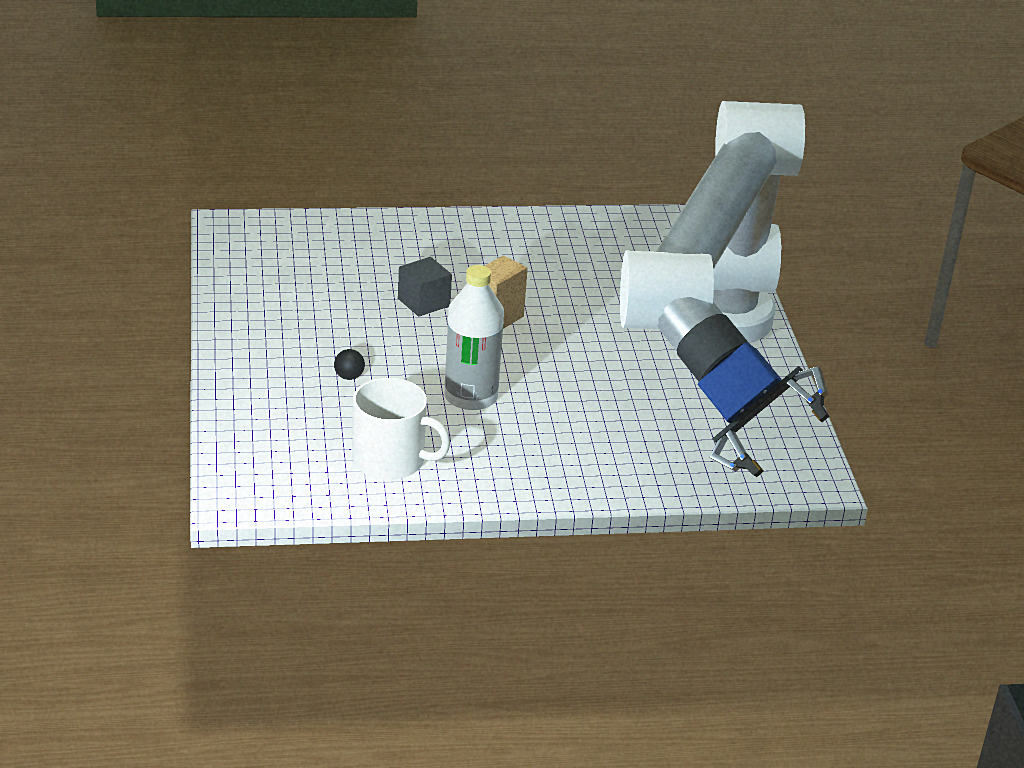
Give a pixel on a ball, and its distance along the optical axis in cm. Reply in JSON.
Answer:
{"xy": [349, 364], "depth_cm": 258.6}

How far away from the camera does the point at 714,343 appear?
7.622 feet

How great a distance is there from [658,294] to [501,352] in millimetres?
387

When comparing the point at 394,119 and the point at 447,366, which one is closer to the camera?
the point at 447,366

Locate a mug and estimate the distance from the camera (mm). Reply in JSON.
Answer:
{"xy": [392, 429], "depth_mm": 2407}

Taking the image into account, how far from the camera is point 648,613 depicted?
138.61 inches

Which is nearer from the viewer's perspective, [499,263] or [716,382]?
[716,382]

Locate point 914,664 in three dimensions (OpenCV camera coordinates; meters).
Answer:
(0.685, 0.478, 3.458)

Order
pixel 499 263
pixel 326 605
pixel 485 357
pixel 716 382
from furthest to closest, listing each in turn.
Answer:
1. pixel 326 605
2. pixel 499 263
3. pixel 485 357
4. pixel 716 382

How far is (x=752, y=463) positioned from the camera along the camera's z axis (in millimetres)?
2308

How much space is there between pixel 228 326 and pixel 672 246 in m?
0.643

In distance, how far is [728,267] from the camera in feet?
8.784

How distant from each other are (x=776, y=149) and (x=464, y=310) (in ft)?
1.453

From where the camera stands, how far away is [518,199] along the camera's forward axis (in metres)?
4.644

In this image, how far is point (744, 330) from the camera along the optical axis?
2.718 metres

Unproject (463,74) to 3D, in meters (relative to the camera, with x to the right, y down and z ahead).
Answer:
(-0.123, -0.783, 5.134)

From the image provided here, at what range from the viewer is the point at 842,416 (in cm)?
403.3

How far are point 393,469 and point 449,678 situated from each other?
995 mm

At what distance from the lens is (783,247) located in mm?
4545
